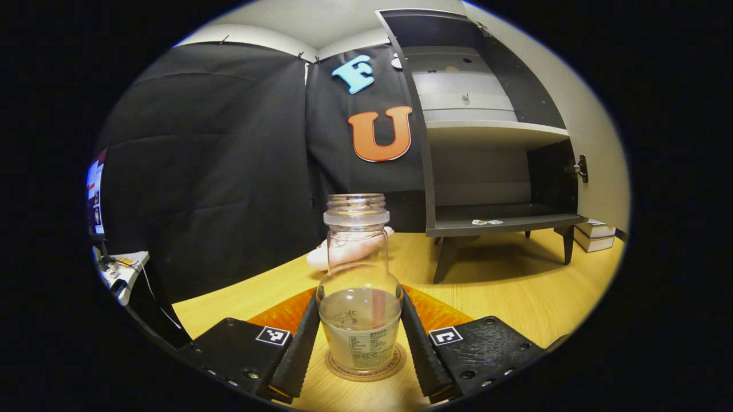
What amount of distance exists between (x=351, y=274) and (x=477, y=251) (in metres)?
0.460

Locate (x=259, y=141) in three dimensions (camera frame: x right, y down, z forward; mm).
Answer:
(-480, -348, 691)

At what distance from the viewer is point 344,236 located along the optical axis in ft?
0.332

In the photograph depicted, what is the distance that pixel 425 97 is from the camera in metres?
0.477

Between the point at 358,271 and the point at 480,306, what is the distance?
26.1 cm

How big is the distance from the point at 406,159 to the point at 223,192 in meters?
0.786

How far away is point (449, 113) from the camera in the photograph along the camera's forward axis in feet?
1.505

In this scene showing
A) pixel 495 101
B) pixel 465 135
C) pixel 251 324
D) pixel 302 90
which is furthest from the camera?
pixel 302 90

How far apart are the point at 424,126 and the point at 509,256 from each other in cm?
40.9

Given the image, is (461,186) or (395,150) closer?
(461,186)

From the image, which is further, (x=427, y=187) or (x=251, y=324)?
(x=427, y=187)

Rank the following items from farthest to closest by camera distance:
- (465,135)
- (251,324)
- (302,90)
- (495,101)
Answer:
(302,90) → (495,101) → (465,135) → (251,324)

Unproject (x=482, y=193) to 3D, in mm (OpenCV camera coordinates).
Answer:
(350, -49, 459)

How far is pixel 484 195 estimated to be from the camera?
45.8 centimetres

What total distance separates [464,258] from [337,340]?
410 mm

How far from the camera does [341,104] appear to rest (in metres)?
0.807

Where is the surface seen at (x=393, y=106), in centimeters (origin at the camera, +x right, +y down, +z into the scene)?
(13.4, -53.2, 71.2)

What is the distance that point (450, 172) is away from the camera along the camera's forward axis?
19.23 inches

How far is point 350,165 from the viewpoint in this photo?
0.805 metres

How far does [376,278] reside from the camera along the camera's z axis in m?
0.106

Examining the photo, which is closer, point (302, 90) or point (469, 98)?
point (469, 98)

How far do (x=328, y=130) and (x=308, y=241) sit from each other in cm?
64.8

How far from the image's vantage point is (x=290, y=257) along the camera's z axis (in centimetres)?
82.1
